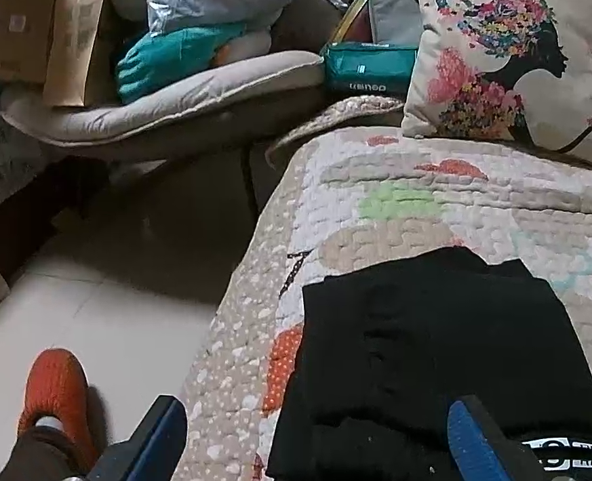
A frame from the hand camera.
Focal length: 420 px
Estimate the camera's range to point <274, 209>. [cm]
50.9 centimetres

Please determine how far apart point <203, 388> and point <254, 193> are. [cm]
59.7 centimetres

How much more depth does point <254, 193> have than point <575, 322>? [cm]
57.6 centimetres

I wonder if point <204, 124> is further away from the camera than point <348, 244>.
yes

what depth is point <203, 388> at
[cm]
31.2 centimetres

